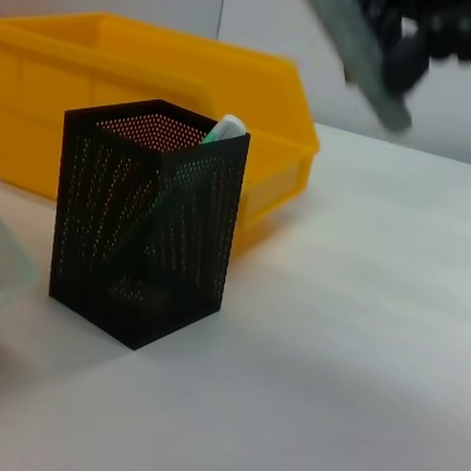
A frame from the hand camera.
Q1. Could a parallel gripper set to 20 centimeters close around the pen holder?
A1. Yes

Q2. depth of the pen holder
Reply in plain English.
A2. The camera sees the pen holder at a depth of 37.3 centimeters.

Q3. how big is the pen holder lengthwise
Reply in plain English.
A3. End to end, the pen holder spans about 14.3 centimeters.

